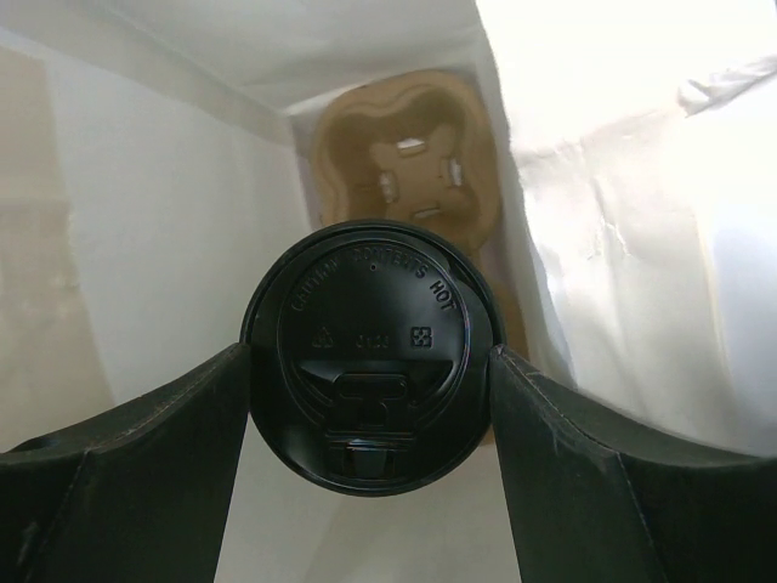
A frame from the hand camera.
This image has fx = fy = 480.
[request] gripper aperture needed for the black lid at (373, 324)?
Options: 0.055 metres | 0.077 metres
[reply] 0.077 metres
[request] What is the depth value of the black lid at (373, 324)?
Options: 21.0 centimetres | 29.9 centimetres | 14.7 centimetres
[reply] 14.7 centimetres
